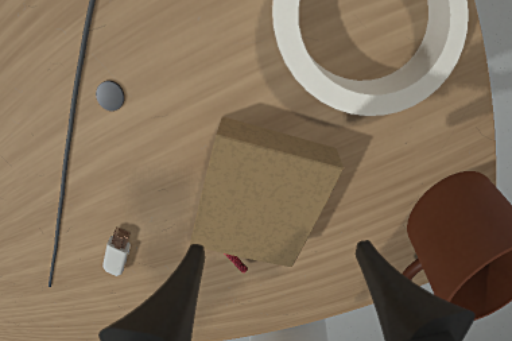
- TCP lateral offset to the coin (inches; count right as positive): -3.8
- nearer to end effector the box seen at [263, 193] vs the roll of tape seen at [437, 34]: box
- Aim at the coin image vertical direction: up
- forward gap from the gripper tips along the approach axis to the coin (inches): 2.8
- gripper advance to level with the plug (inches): 3.2
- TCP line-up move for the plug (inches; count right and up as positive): [-4.7, -2.7]
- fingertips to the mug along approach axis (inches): 0.8
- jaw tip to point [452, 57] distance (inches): 4.9
